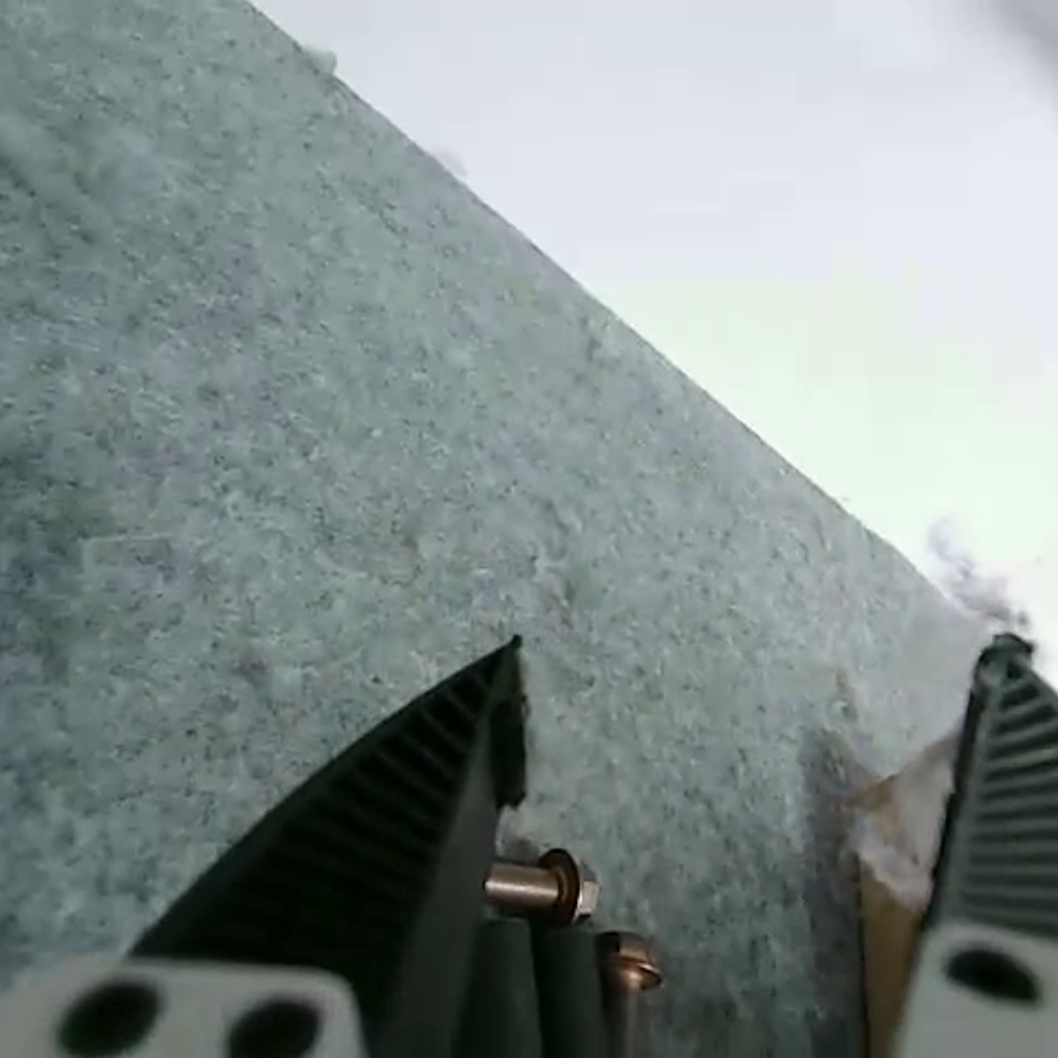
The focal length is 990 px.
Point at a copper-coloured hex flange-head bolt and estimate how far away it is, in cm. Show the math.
Pixel: (556, 891)
Edge pixels: (535, 916), (552, 850)
Size in the image = √((552 − 535)² + (916 − 850)²) = 68 px
True size ≈ 1.8 cm
Distance from the camera = focal length × true size / size in the image = 990 × 1.8 / 68 = 26.2 cm
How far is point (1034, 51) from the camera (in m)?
0.405
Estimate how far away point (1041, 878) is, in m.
0.083
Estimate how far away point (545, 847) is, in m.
0.265
